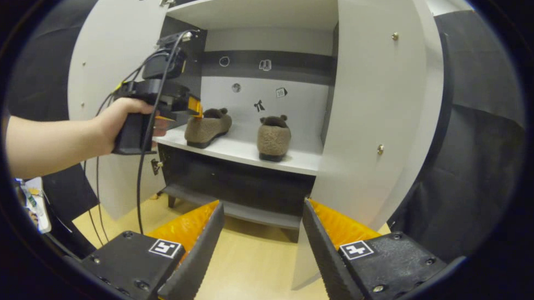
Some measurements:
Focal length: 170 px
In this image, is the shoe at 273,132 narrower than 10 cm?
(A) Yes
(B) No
A

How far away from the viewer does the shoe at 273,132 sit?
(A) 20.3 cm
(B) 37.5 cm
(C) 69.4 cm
B

